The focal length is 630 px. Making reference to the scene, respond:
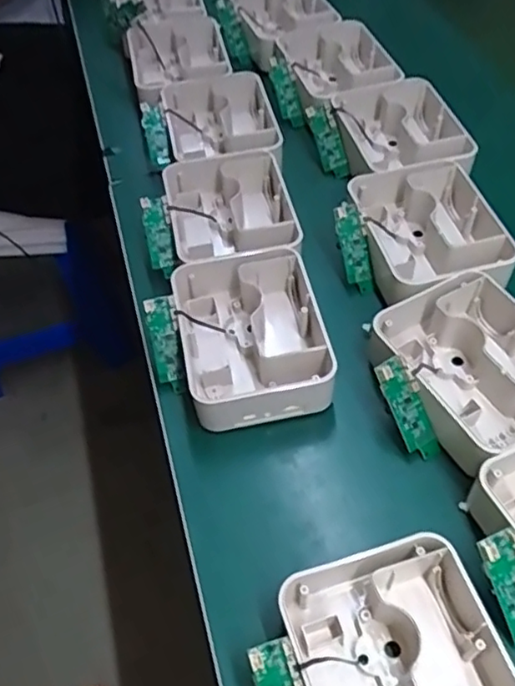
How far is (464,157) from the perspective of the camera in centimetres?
54.6

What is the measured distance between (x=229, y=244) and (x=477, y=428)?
252 millimetres

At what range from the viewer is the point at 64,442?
49.46 inches

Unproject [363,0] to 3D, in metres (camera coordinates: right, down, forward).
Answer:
(0.133, -0.429, 0.810)

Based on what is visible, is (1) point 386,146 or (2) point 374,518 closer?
(2) point 374,518

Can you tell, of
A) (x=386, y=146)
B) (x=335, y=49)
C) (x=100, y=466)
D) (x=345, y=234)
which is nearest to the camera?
(x=345, y=234)

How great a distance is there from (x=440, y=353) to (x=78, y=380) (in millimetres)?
949

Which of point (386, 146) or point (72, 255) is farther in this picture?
point (72, 255)

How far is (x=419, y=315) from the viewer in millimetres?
466

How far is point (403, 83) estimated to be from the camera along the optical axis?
2.009ft

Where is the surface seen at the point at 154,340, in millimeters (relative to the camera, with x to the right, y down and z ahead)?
(-74, -1, 453)

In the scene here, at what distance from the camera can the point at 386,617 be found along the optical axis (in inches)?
13.47

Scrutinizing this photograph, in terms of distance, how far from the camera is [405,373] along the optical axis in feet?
1.33

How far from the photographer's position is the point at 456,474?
400 millimetres

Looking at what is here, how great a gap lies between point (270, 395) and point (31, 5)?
0.78 metres

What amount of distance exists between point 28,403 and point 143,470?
0.929 ft

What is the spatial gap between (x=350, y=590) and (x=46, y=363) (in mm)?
1034

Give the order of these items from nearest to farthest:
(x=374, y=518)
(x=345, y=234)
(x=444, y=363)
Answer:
(x=374, y=518), (x=444, y=363), (x=345, y=234)

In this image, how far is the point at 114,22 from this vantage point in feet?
2.34

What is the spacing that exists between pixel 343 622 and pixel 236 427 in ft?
0.48

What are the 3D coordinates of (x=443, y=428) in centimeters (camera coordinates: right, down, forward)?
(12.1, 5.6, 40.5)

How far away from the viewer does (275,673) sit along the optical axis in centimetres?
30.3

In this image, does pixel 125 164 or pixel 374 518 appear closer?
pixel 374 518
